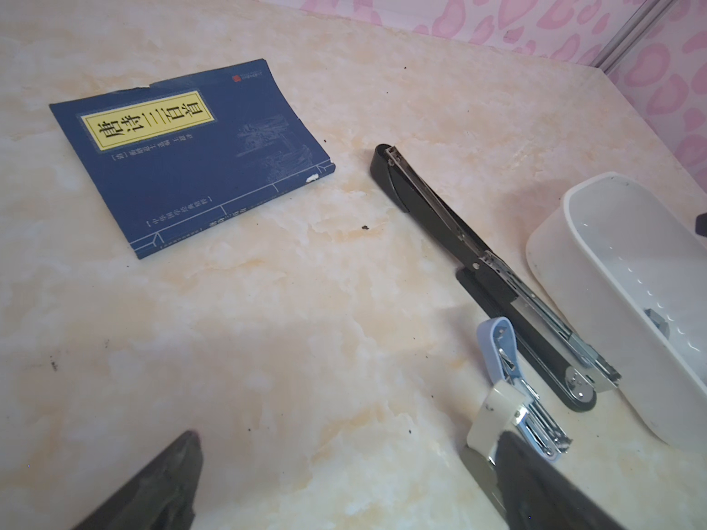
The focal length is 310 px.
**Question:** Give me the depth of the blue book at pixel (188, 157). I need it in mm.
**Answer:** 253 mm

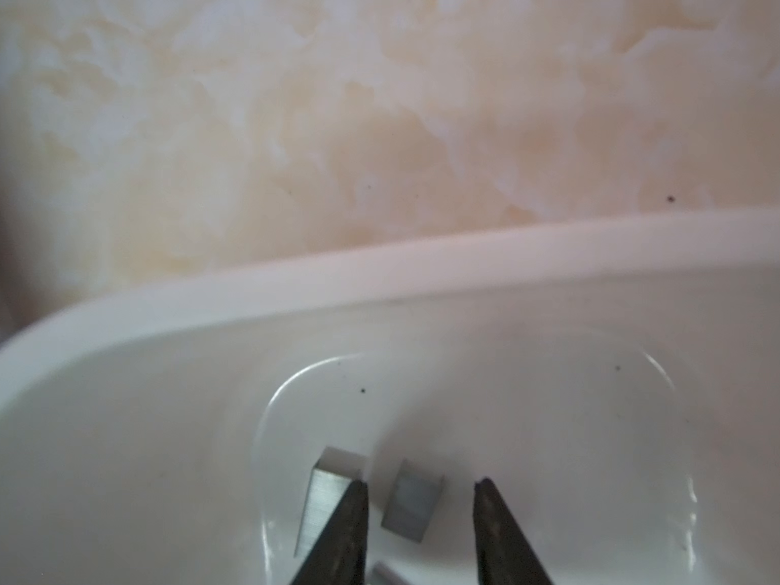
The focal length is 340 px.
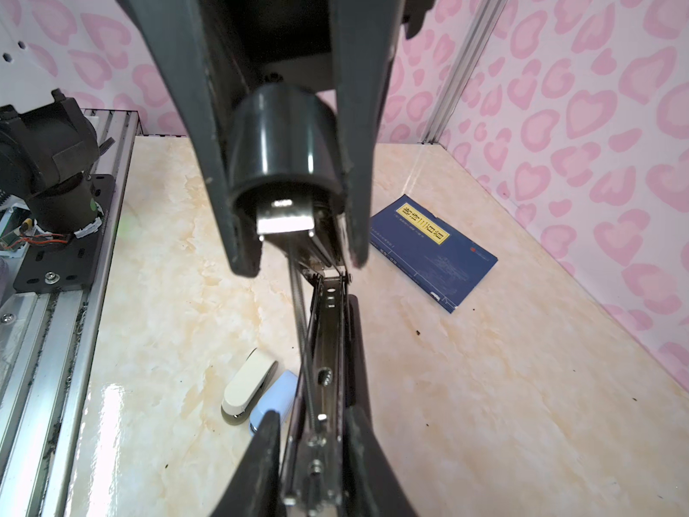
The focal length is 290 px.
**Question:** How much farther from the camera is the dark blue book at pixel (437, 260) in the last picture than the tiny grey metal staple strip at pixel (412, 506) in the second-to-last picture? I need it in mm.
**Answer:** 346 mm

